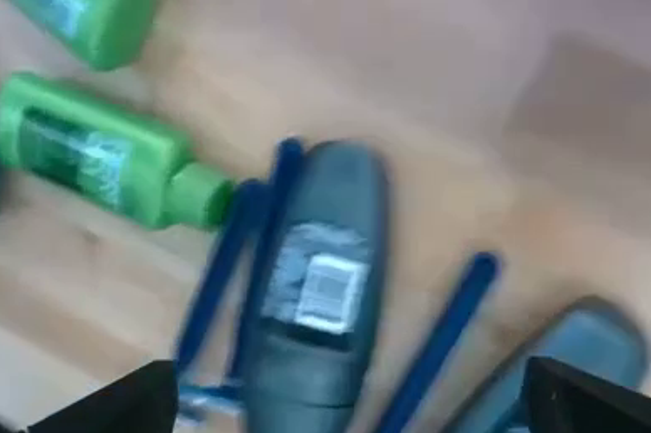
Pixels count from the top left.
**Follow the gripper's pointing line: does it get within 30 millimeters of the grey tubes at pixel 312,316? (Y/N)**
Y

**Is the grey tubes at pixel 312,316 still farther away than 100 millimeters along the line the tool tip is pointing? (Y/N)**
N

